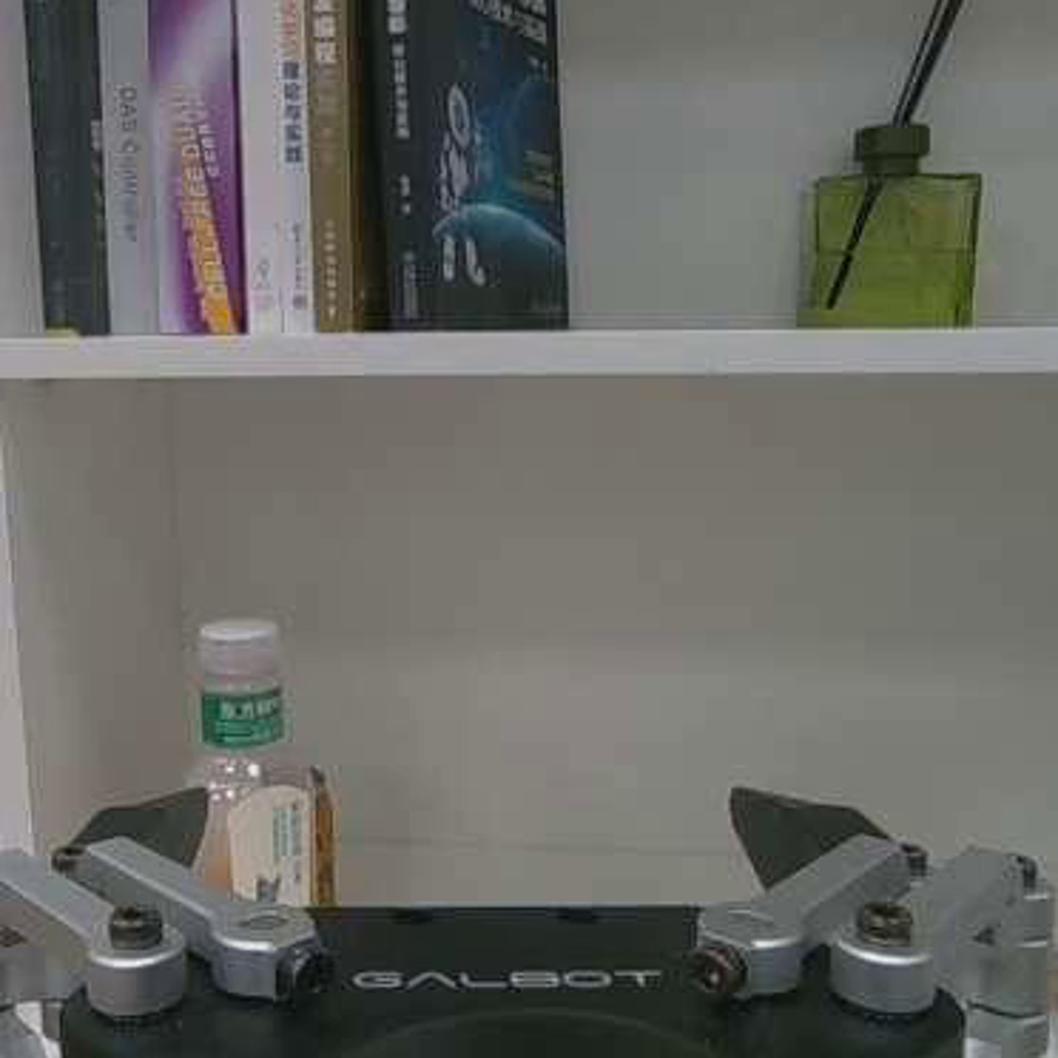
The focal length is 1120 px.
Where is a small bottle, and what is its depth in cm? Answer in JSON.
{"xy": [894, 265], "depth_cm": 64.3}
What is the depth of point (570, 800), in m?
0.762
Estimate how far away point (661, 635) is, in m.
0.735
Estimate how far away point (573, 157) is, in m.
0.683
